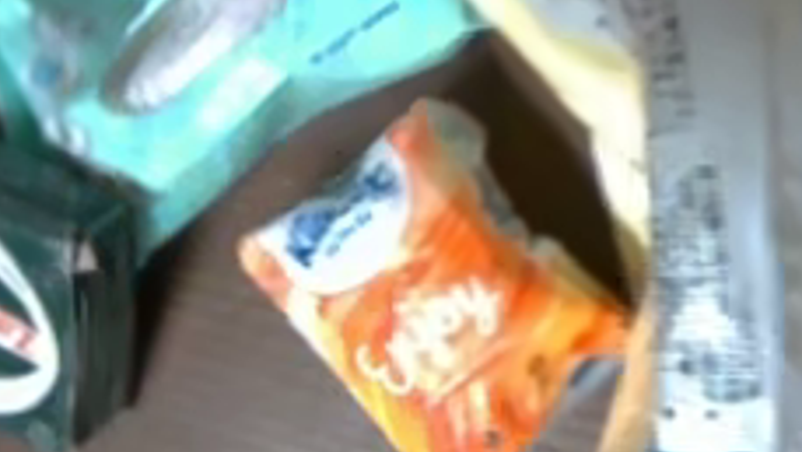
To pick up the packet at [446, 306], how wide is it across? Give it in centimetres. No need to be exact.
6 centimetres
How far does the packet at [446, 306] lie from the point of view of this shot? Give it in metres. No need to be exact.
0.21 metres
